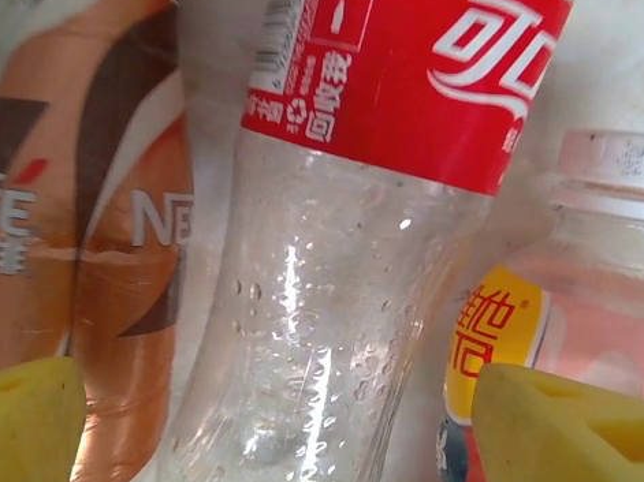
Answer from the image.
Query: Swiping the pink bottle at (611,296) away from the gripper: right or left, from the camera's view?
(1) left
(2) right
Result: 2
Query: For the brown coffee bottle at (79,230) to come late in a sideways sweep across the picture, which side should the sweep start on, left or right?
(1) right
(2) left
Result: 1
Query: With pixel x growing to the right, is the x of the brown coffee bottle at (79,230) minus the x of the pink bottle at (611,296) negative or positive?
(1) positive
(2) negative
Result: 2
